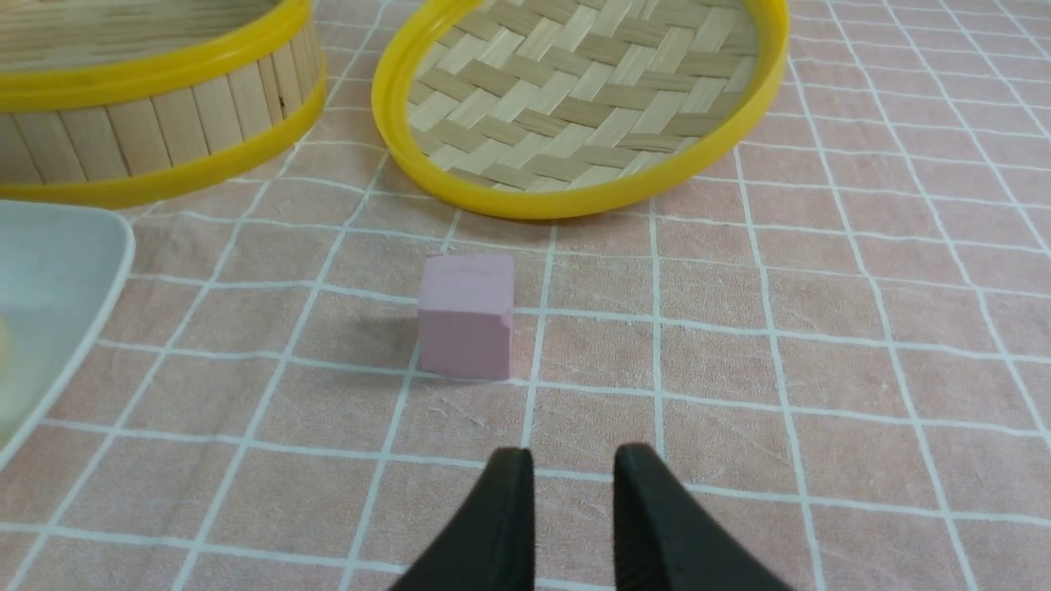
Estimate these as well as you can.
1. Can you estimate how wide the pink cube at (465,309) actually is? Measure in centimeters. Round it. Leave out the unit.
3
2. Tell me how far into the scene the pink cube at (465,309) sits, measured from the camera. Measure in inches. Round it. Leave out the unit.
10
